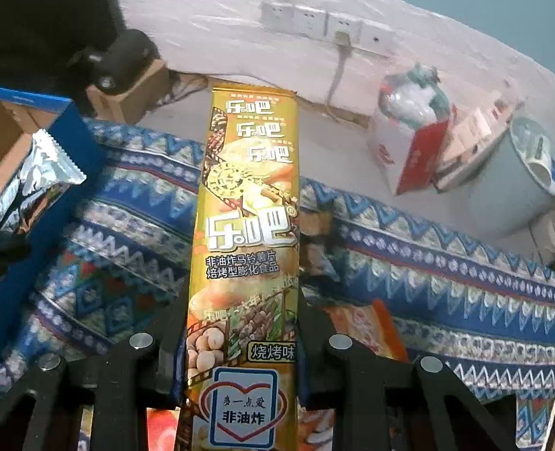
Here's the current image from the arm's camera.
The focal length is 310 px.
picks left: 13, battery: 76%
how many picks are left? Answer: There are 13 picks left.
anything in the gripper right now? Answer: Yes, it has a tall gold snack package with Chinese writing between its jaws.
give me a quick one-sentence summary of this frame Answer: A black two-jaw gripper has a tall gold snack package with Chinese text between its jaws, above a blue patterned cloth with more packets, a blue box and a bin around it.
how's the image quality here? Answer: Fairly clear, slightly soft
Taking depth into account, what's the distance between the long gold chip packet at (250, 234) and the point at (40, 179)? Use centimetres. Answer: 14.2cm
